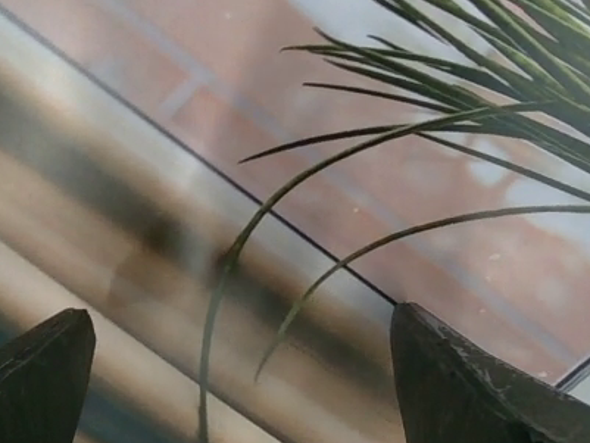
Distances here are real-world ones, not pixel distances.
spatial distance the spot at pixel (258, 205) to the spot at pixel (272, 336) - 3.5 centimeters
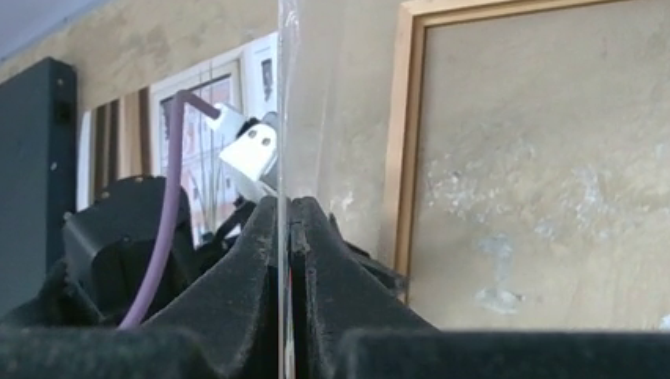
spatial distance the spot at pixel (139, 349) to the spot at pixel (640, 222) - 49.6 centimeters
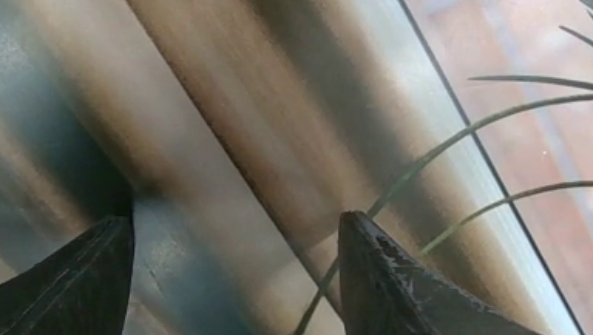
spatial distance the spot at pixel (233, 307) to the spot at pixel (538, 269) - 7.7 centimeters
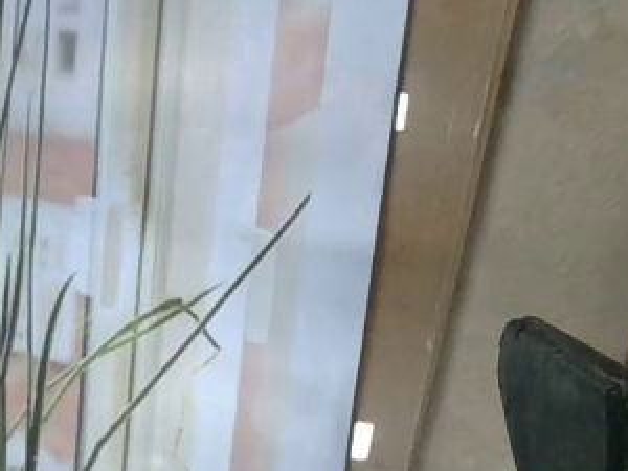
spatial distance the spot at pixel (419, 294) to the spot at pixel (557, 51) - 5.7 centimeters
